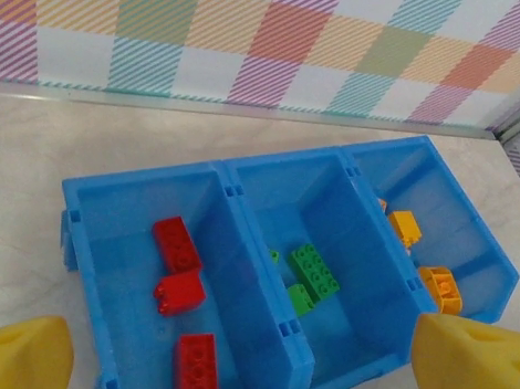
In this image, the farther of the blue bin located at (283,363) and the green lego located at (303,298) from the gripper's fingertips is the green lego.
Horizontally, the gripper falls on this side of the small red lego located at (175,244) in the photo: right
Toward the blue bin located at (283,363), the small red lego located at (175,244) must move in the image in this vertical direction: down.
